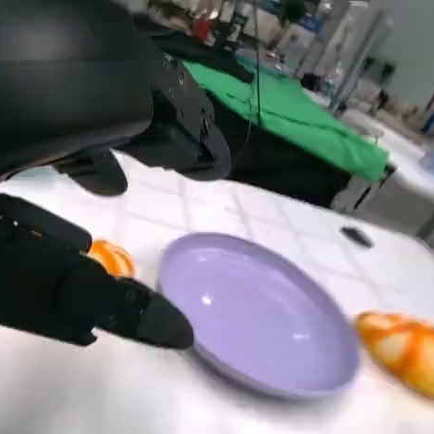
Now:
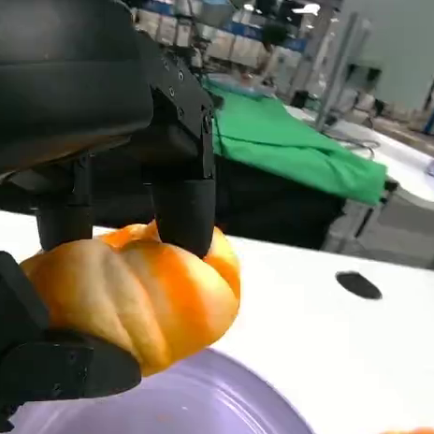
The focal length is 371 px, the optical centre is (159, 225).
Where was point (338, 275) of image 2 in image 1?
[343, 228]
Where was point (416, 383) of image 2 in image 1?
[391, 297]
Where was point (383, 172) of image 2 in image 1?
[384, 157]
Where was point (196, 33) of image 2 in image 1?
[235, 10]
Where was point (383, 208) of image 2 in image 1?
[380, 188]
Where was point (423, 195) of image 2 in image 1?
[413, 181]
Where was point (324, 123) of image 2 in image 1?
[336, 109]
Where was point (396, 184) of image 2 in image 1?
[394, 169]
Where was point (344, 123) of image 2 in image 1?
[354, 112]
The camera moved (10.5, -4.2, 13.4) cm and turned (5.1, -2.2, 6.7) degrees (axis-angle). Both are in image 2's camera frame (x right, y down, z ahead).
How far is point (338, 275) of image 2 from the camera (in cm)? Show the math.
In image 1: (343, 228)
Lens distortion: small
With the camera's turn undone = (343, 228) rotated by (-5.1, 2.2, -6.7) degrees = (363, 239)
Disparity in y = 239 - 275 = -36 px
Pixels from centre = 239 - 225 = 14 px
Depth = (focal length * move down - pixels from centre * move ahead) / disparity = (371 * (-4.2) - 14 * 13.4) / (-36) = (-1558.2 - 187.6) / (-36) = -1745.8 / (-36) = 48.5 cm
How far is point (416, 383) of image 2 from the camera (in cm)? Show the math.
In image 1: (391, 297)
Lens distortion: too large to triangulate
Estimated depth ≈ 33.0 cm
